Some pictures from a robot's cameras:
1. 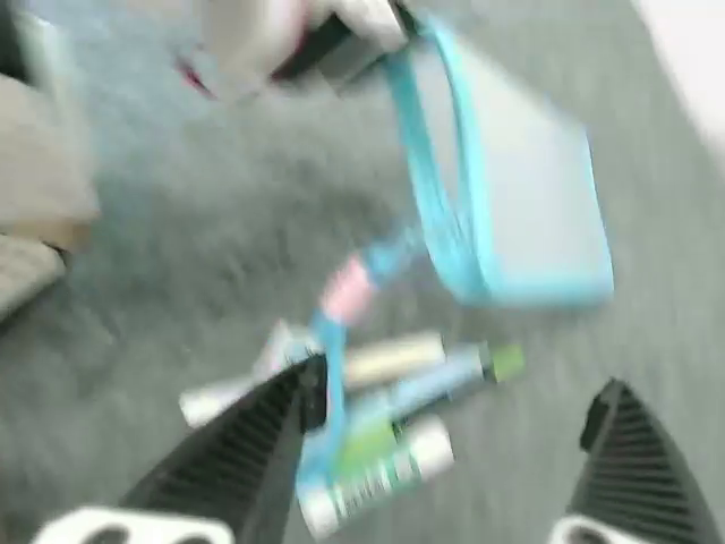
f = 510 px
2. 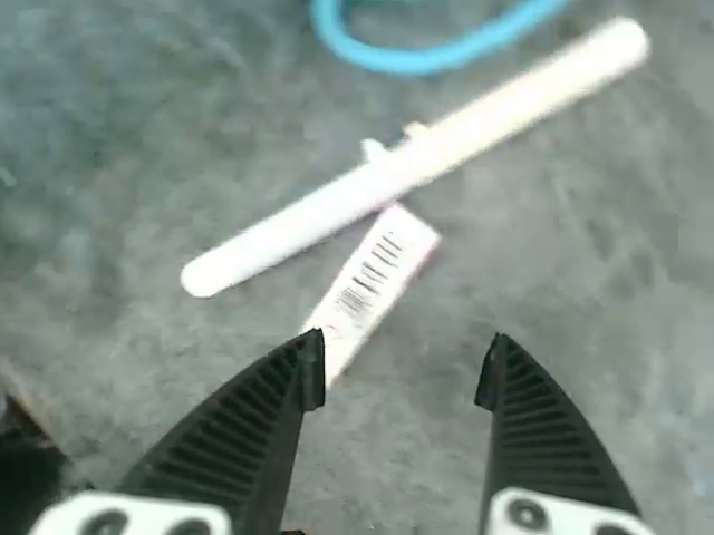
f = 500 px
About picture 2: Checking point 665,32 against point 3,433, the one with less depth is point 665,32.
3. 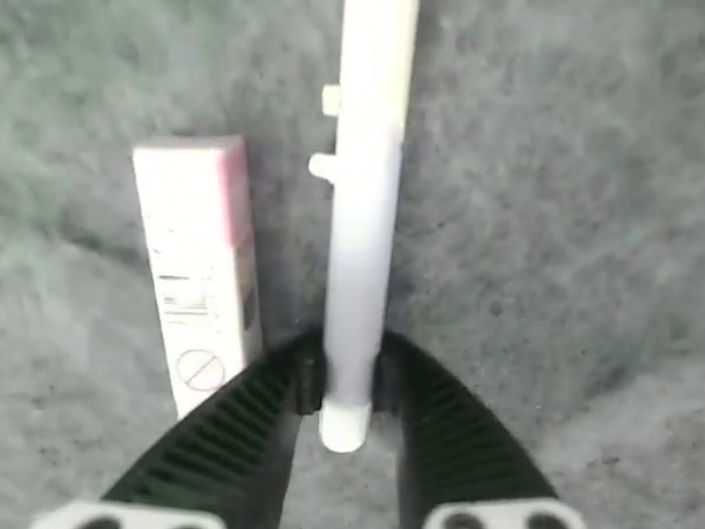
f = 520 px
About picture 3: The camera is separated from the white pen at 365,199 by 95mm.
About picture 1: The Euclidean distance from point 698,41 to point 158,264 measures 488mm.
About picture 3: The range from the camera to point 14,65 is 98mm.
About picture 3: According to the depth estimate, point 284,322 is 117mm from the camera.
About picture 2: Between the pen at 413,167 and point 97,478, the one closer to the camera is the pen at 413,167.
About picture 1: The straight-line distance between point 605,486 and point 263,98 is 273mm.
